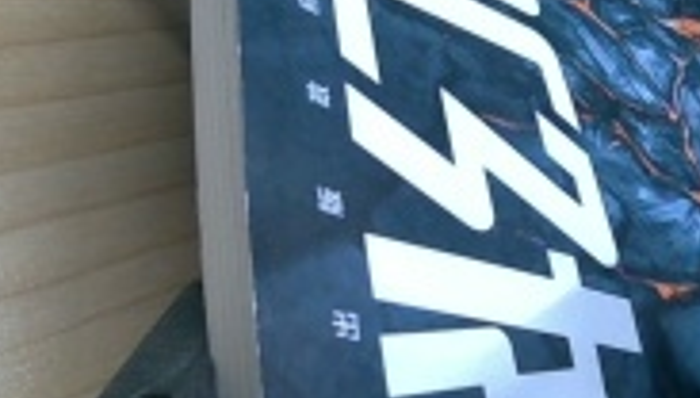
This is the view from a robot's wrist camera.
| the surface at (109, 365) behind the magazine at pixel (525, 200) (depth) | 0.031 m |
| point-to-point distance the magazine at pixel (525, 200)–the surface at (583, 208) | 0.010 m |
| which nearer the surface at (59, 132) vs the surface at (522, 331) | the surface at (522, 331) |
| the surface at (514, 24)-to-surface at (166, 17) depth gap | 0.053 m |
